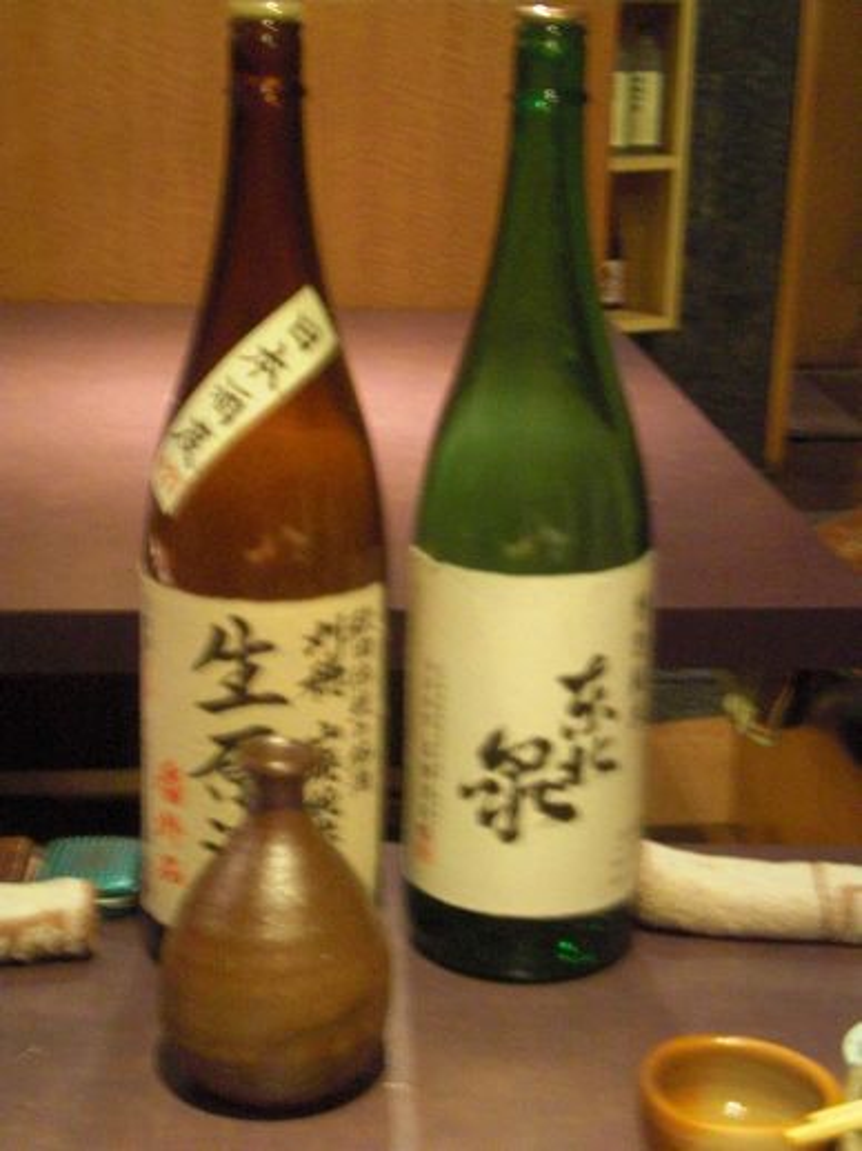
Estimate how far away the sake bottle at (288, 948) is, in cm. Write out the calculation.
Edge pixels: (276, 737), (273, 1114)
True size ~ 14.3 cm
Size in pixels = sqrt((276 - 273)**2 + (1114 - 737)**2) = 377 px
Focal length ~ 2090 px
Depth = focal length * true size / size in pixels = 2090 * 14.3 / 377 = 79.3 cm
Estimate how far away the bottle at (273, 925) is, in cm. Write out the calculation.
Edge pixels: (276, 737), (273, 1115)
True size ~ 14.3 cm
Size in pixels = sqrt((276 - 273)**2 + (1115 - 737)**2) = 378 px
Depth = focal length * true size / size in pixels = 2090 * 14.3 / 378 = 79.1 cm
